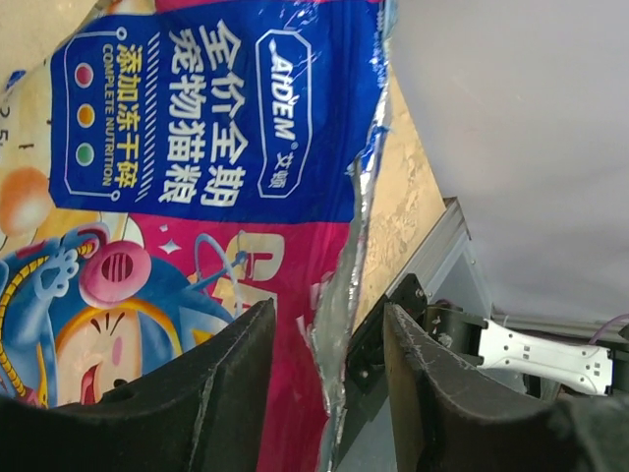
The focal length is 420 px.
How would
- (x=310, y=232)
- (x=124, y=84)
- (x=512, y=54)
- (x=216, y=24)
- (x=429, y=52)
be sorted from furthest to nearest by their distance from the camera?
(x=429, y=52)
(x=512, y=54)
(x=124, y=84)
(x=216, y=24)
(x=310, y=232)

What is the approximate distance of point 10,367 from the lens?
0.210 meters

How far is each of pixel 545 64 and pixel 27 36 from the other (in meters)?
0.586

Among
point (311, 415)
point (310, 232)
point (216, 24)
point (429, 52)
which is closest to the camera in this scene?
point (311, 415)

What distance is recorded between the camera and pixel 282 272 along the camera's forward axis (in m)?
0.167

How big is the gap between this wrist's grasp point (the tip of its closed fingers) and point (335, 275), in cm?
1.2

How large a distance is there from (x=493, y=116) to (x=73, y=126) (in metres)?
0.596

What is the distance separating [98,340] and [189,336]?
46 mm

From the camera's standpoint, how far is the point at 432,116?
709 millimetres

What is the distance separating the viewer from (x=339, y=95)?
0.558 ft

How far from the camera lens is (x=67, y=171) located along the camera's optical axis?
22.9 centimetres

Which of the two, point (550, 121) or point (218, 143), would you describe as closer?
point (218, 143)

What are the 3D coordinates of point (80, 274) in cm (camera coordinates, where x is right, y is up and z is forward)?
(-10.9, -1.8, 20.7)

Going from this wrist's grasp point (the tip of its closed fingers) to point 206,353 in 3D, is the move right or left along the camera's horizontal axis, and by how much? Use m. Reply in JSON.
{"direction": "left", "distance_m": 0.030}

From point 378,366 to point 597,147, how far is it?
1.464 feet

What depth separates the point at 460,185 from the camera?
761 mm

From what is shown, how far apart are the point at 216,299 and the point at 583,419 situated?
161mm

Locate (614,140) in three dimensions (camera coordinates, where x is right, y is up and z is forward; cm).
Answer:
(42.0, 13.5, 55.3)

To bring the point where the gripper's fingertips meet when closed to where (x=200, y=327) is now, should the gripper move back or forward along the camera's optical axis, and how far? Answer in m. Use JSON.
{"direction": "forward", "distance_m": 0.029}

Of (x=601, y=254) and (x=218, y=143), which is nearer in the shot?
(x=218, y=143)

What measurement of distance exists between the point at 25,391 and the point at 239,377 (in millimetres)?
159

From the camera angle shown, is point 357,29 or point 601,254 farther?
point 601,254

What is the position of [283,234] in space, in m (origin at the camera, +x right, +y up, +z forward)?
(-0.012, 0.001, 0.173)

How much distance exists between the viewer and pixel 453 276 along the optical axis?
786 millimetres

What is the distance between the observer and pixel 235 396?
0.320 ft

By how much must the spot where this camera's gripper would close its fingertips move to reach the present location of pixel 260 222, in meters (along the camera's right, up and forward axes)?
(-0.027, 0.031, 0.033)

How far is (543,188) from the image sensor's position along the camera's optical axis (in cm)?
66.3
